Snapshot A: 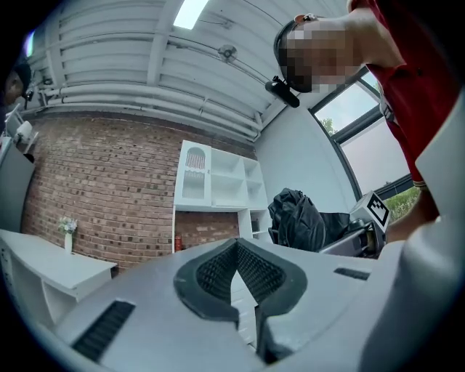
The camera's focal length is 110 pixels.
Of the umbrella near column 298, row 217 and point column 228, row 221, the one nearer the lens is the umbrella near column 298, row 217.
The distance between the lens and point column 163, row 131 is 1.3 m.
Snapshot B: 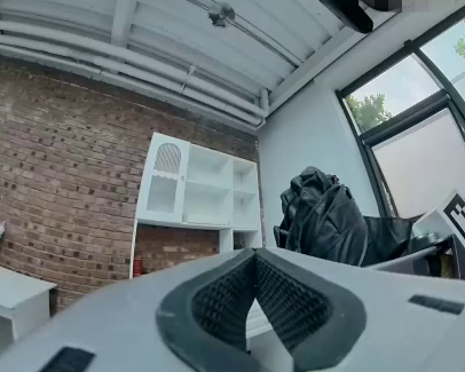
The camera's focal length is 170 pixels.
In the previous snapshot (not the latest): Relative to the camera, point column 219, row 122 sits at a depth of 1.5 m.
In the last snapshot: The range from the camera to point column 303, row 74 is 1.5 m.
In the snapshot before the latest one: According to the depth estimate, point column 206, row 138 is 1.6 m from the camera.
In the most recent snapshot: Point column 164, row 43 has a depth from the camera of 1.4 m.
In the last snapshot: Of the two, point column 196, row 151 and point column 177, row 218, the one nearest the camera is point column 177, row 218.
